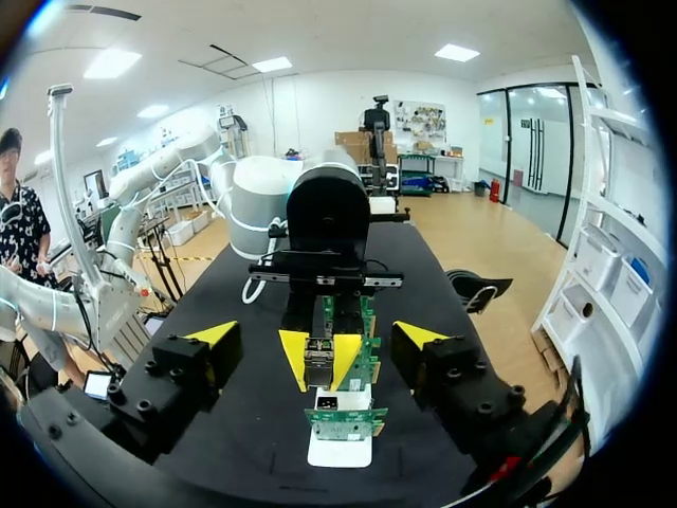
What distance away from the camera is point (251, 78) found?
3.274 meters

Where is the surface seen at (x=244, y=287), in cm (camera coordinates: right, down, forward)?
(-20.1, 10.2, 53.5)

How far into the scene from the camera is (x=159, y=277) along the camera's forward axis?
1997 mm

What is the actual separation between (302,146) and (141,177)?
3.869 metres

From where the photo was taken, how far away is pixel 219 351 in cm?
8.2

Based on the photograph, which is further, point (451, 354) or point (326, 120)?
point (326, 120)

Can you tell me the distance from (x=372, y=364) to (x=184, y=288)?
215.0 centimetres

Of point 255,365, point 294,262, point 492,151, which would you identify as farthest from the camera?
point 492,151

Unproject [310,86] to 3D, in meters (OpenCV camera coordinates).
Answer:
(-0.264, -3.046, 3.433)

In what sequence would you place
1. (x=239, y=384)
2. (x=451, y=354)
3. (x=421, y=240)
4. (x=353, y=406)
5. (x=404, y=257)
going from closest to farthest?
(x=451, y=354), (x=353, y=406), (x=239, y=384), (x=404, y=257), (x=421, y=240)

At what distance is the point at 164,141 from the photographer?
13.224 feet

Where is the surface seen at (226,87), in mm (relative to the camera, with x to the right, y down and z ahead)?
(-1988, -3259, 3373)

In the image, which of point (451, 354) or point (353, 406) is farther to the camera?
point (353, 406)

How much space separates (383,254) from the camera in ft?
2.042

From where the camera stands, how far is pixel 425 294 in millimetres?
453

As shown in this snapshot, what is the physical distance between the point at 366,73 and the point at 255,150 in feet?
8.847

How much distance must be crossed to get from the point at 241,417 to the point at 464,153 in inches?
201.73

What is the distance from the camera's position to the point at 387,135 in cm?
301.5

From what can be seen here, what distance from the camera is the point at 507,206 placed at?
301.8 cm

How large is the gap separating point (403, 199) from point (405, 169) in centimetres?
84.5

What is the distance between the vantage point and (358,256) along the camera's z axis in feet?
0.662

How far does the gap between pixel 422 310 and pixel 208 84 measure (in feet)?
15.832

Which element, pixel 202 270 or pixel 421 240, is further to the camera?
pixel 202 270
